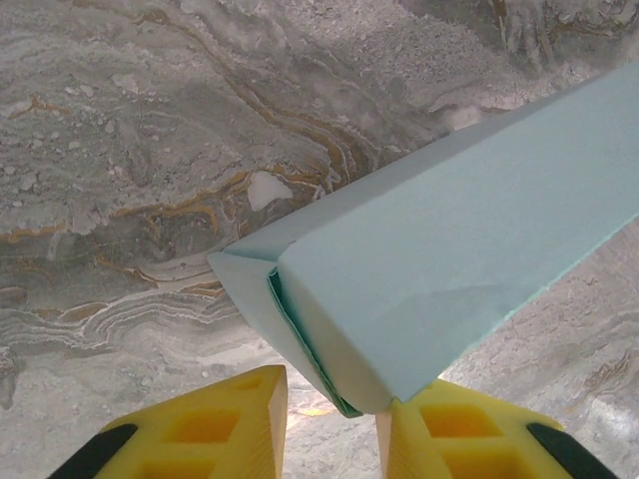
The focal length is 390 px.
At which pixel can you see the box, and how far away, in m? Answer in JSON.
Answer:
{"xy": [449, 249], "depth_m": 0.085}

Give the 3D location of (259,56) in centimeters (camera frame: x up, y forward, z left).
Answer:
(9.0, 19.1, 3.2)

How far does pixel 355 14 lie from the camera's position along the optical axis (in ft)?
0.697

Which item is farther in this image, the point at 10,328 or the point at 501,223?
the point at 10,328

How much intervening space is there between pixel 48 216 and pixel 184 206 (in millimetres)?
52

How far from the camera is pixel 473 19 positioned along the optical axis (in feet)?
0.798

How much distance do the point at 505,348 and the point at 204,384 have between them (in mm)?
180

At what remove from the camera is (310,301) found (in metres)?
0.080

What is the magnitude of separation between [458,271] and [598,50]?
30.6cm

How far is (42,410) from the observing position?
0.503ft

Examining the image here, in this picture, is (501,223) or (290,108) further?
(290,108)

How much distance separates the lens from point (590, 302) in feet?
0.898

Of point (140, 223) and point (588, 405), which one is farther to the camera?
point (588, 405)

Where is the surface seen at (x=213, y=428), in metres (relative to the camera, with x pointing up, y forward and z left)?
(-0.035, 0.072, 0.021)

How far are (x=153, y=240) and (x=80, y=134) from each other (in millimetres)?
53

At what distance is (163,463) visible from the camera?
0.058 m

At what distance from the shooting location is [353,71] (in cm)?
21.1

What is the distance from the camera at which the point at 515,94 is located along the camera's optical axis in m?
0.254
